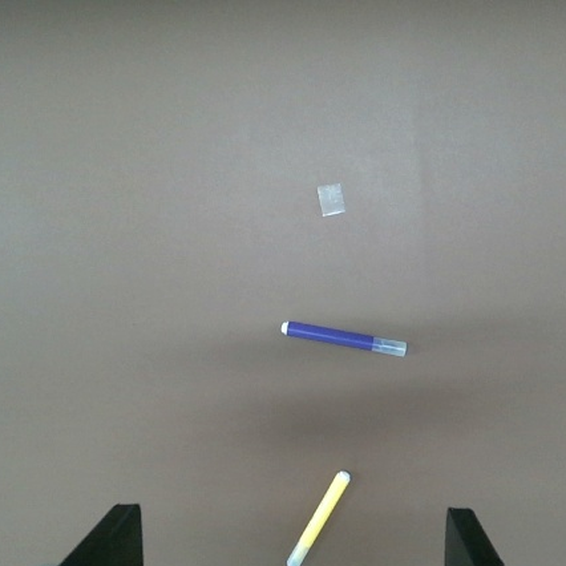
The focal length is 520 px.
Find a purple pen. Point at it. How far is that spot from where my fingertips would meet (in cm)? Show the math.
Where the fingertips would meet: pixel (296, 519), depth ≈ 16.4 cm
Purple pen: pixel (316, 332), depth ≈ 54.7 cm
Ahead = object depth − fingertip depth = 54.7 − 16.4 = 38.3 cm
Right of the fingertips ≈ -0.2 cm
Down from the fingertips ≈ -5.4 cm
Distance = √(ahead² + right² + down²) = √(38.3² + (-0.2)² + (-5.4)²) = 38.7 cm
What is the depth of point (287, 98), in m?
0.510
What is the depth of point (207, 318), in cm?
55.3
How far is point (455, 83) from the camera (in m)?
0.499
